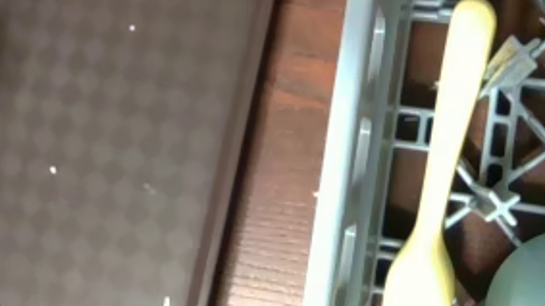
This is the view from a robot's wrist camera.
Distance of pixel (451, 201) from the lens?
I'd estimate 28.1cm.
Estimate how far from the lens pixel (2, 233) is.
The depth is 35.1cm.
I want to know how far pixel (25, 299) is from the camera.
34.7cm or so.
